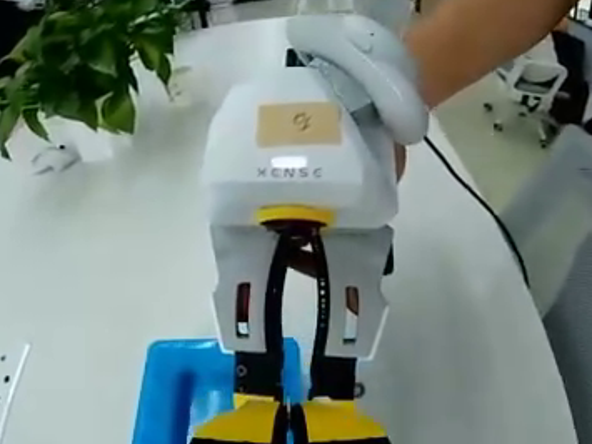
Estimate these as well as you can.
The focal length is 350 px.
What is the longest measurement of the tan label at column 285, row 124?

2.4 cm

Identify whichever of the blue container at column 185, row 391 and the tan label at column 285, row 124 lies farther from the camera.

the blue container

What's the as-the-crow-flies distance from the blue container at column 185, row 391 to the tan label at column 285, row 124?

26.1 cm

